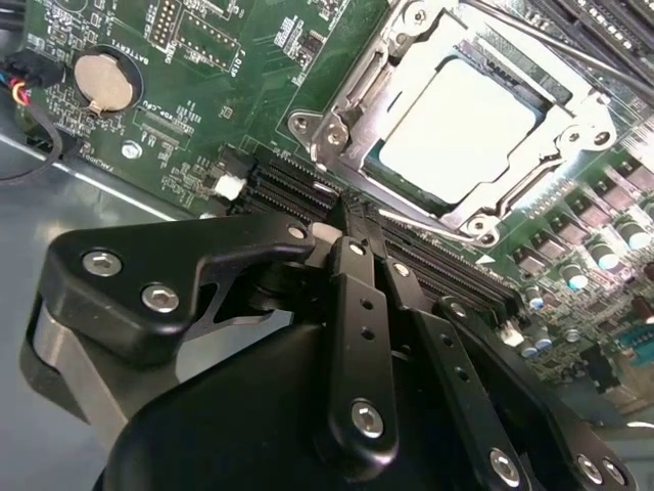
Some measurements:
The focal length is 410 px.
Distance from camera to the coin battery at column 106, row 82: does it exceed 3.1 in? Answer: Yes
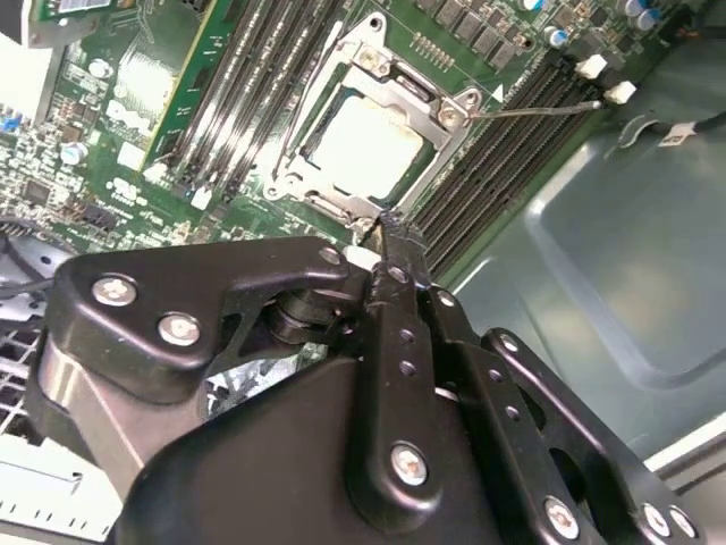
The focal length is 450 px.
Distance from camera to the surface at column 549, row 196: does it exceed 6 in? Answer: Yes
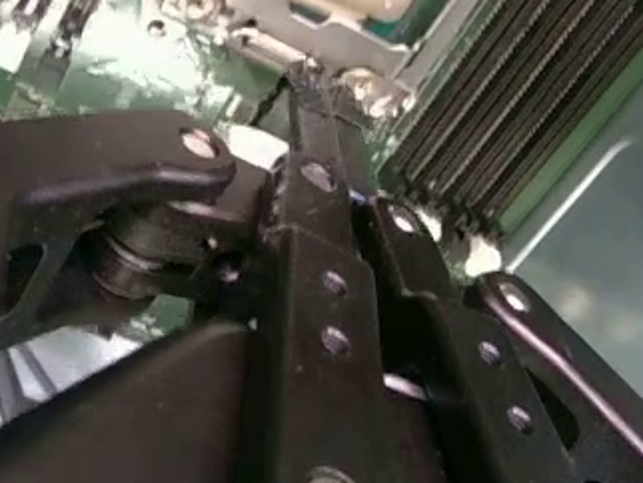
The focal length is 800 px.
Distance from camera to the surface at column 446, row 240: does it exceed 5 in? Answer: Yes
